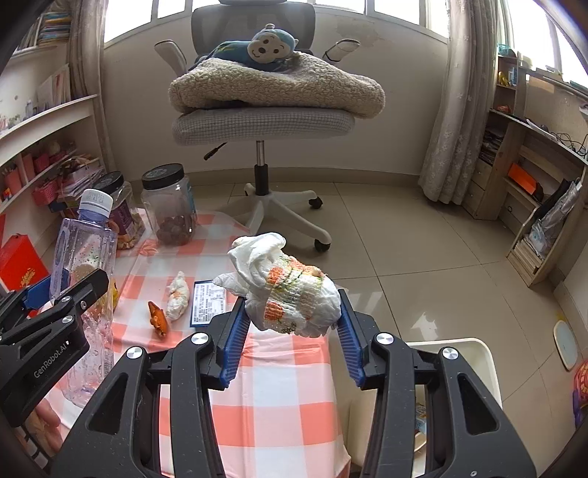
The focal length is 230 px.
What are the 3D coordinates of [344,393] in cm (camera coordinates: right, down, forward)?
(12.3, 37.3, 45.3)

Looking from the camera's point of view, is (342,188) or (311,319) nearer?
(311,319)

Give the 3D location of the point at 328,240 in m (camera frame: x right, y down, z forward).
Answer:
(0.122, -0.001, 0.796)

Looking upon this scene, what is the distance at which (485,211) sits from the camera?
1076 millimetres

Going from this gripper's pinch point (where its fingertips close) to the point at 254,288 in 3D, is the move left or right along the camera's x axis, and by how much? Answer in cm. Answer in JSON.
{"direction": "left", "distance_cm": 1.8}

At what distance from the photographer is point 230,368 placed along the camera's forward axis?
2.83 inches

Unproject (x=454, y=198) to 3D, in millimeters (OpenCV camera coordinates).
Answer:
(987, -262, 1128)

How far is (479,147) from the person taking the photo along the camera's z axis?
90.7cm

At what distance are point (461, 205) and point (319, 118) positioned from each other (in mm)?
1315

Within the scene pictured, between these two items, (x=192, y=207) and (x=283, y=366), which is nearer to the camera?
(x=283, y=366)

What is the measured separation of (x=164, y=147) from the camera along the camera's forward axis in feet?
3.598

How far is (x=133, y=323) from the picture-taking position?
0.957 ft

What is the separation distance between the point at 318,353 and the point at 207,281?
0.214 m

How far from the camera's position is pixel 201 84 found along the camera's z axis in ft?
1.256

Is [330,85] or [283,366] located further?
[330,85]

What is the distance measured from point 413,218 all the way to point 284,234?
68.0cm

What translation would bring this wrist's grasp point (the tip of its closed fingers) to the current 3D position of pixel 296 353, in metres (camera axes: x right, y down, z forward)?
(0.001, 0.118, 0.155)

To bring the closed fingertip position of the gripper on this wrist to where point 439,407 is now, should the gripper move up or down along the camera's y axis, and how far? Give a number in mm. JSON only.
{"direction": "down", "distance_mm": 17}

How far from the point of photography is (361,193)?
123.8cm

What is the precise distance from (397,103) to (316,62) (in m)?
0.886

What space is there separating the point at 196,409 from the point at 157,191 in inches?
16.74

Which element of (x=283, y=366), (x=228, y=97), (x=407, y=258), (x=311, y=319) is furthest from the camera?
(x=407, y=258)

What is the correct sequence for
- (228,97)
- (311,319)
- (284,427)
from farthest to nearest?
(228,97) → (284,427) → (311,319)

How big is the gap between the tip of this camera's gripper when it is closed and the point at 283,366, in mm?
192

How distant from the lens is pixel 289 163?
1271 millimetres

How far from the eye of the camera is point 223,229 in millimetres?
500

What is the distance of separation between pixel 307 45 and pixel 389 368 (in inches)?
39.07
